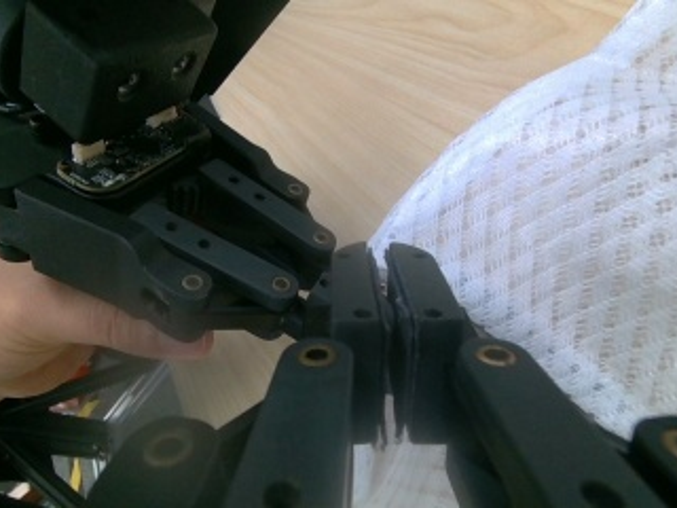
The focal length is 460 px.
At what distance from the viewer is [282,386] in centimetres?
6.1

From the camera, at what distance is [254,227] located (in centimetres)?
12.6

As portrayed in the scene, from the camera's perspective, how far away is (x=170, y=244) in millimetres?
102

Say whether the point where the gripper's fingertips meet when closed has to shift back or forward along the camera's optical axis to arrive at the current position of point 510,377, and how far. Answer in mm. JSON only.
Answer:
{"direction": "back", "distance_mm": 52}

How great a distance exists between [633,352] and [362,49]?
0.22 metres

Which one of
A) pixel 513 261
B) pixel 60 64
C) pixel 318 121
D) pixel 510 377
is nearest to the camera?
pixel 510 377

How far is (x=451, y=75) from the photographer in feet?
0.72

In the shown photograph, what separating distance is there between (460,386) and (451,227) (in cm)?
6.9

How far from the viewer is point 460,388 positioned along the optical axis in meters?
0.07

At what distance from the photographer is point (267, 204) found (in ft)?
0.42

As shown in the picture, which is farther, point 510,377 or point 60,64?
point 60,64

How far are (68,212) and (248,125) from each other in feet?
0.79

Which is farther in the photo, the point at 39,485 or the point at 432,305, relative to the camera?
the point at 39,485

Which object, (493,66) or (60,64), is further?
(493,66)

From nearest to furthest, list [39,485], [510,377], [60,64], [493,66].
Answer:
1. [510,377]
2. [60,64]
3. [493,66]
4. [39,485]

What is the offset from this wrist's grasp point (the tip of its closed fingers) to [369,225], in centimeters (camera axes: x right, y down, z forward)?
(0.6, -2.0, 10.3)

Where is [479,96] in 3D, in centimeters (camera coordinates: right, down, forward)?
(6.3, -7.1, 20.5)

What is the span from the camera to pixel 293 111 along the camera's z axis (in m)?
0.29

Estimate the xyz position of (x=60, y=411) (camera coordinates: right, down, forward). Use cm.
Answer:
(-90.2, 51.2, 148.0)

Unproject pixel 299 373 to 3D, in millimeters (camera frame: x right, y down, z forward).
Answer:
(-5, 17, 64)

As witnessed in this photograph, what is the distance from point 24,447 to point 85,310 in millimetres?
1487

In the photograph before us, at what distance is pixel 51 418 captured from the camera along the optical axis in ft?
4.43

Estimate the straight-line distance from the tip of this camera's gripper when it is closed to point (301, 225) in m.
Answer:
0.03

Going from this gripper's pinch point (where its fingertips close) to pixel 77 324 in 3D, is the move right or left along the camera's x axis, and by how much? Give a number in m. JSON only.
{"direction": "left", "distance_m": 0.078}

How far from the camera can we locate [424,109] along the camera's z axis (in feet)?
0.73

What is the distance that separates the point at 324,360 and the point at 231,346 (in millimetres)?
189

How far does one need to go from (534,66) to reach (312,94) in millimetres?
137
